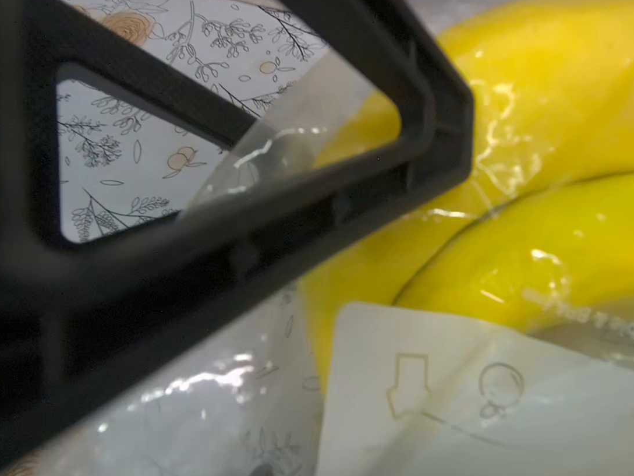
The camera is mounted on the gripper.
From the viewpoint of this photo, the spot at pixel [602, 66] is 3.6 in away.
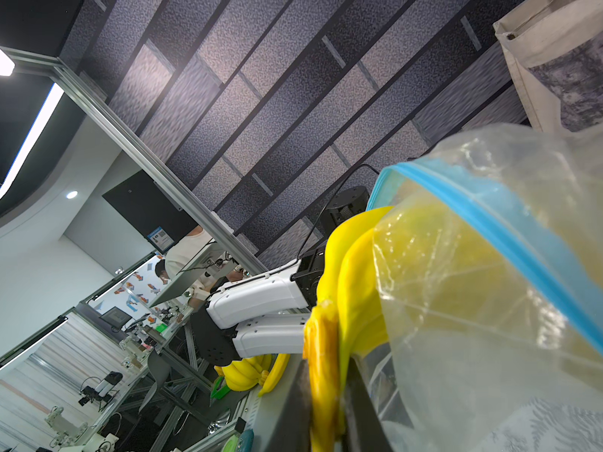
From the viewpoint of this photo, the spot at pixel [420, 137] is 23.3 in away.
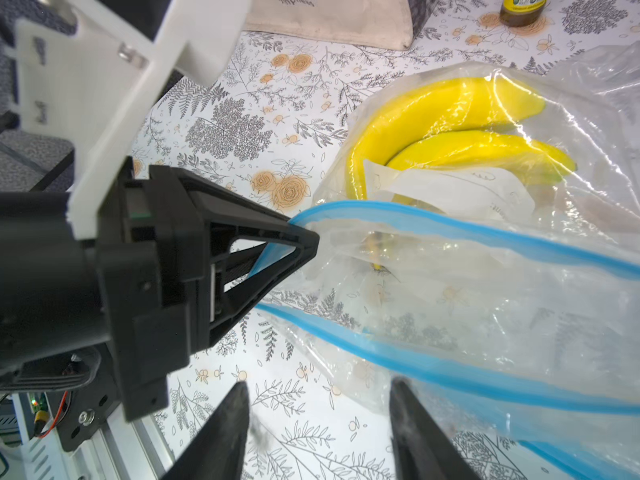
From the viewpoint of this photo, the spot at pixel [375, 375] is 8.7 in away.
